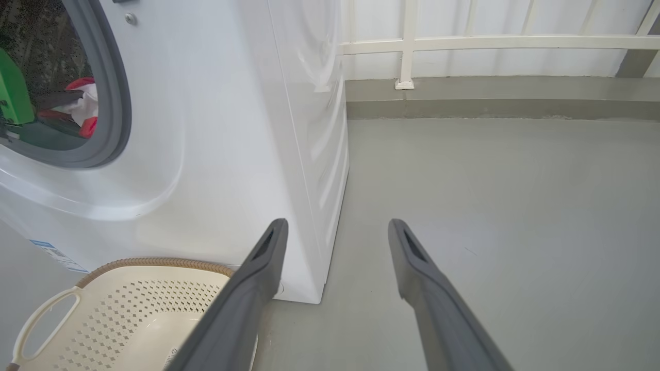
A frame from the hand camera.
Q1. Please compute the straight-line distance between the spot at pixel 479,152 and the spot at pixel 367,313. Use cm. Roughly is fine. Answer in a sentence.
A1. In the real scene, the spot at pixel 479,152 and the spot at pixel 367,313 are separated by 64 centimeters, point to point.

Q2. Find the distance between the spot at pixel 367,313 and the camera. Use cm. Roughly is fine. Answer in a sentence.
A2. The spot at pixel 367,313 has a depth from the camera of 46 centimeters.

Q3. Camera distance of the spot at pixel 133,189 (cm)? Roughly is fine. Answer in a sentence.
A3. Relative to the camera, the spot at pixel 133,189 sits at a depth of 33 centimeters.

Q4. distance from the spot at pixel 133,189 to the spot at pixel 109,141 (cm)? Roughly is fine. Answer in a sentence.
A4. From the spot at pixel 133,189 to the spot at pixel 109,141 it is 7 centimeters.

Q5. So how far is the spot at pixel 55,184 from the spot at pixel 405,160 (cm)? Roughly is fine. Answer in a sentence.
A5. A straight line from the spot at pixel 55,184 to the spot at pixel 405,160 would be 79 centimeters long.

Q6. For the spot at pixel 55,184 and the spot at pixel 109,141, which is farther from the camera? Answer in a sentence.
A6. Of the spot at pixel 55,184 and the spot at pixel 109,141, the camera is farther from the spot at pixel 55,184.

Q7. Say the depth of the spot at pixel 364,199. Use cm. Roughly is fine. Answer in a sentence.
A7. Looking through the camera, the spot at pixel 364,199 is about 68 centimeters away.

